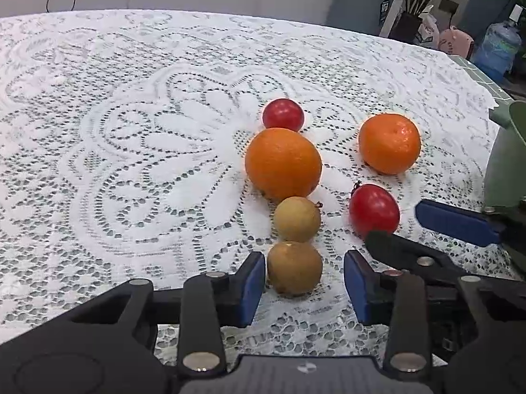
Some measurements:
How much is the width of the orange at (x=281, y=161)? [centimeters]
4.5 centimeters
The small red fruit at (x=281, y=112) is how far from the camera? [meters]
I'd estimate 0.252 meters.
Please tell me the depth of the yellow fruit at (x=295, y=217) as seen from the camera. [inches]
7.3 inches, roughly.
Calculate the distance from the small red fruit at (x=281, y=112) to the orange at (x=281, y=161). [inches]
Estimated: 2.8 inches.
